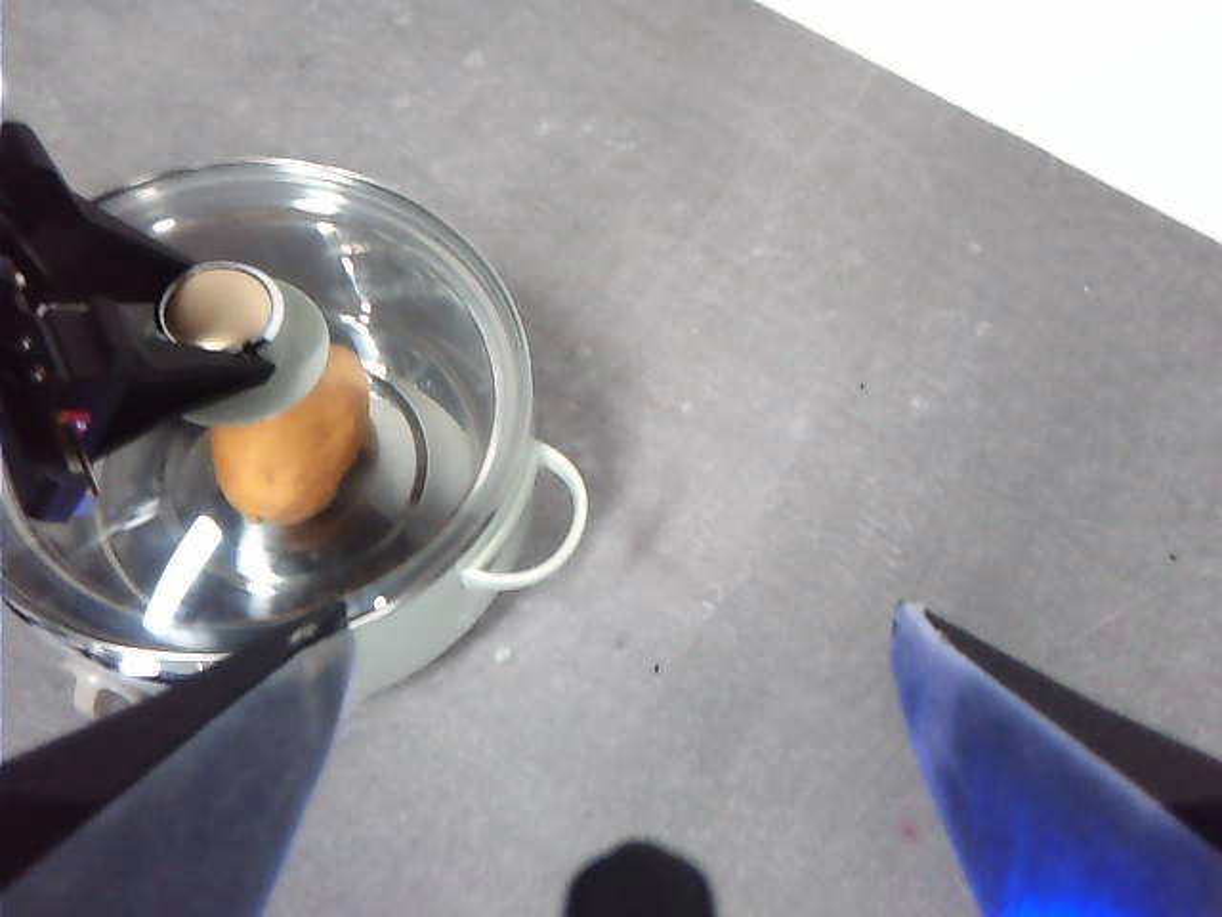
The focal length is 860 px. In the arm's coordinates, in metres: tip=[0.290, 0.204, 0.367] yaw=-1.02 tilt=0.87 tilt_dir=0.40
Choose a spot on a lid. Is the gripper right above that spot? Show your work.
Lid: at (159, 568)
Going straight down, the gripper lands at: (498, 820)
Gap right in the picture ≈ -0.168 m
Gap up in the picture ≈ 0.101 m
Picture right, in the arm's axes = (cos(yaw), sin(yaw)) = (cos(-1.02), sin(-1.02)) = (0.523, -0.852)
Picture up, in the arm's axes = (-sin(yaw), cos(yaw)) = (0.852, 0.523)
Move = gap right × picture right + gap up × picture up = -0.168 × (0.523, -0.852) + 0.101 × (0.852, 0.523) = (-0.002, 0.196) m
New position = tip + move = (0.290, 0.204) + (-0.002, 0.196) = (0.288, 0.400) m
Distance to move = √((-0.002)² + 0.196²) = 0.196 m
Lined up (within 0.02 m)? 0.196 ≥ 0.02, so no
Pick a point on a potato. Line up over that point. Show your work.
Potato: at (281, 467)
Going straight down, the gripper lands at: (498, 820)
Gap right in the picture ≈ -0.115 m
Gap up in the picture ≈ 0.139 m
Picture right, in the arm's axes = (cos(yaw), sin(yaw)) = (cos(-1.02), sin(-1.02)) = (0.523, -0.852)
Picture up, in the arm's axes = (-sin(yaw), cos(yaw)) = (0.852, 0.523)
Move = gap right × picture right + gap up × picture up = -0.115 × (0.523, -0.852) + 0.139 × (0.852, 0.523) = (0.058, 0.171) m
New position = tip + move = (0.290, 0.204) + (0.058, 0.171) = (0.348, 0.375) m
Distance to move = √(0.058² + 0.171²) = 0.181 m
Lined up to begin with (within 0.02 m)? 0.181 ≥ 0.02, so no
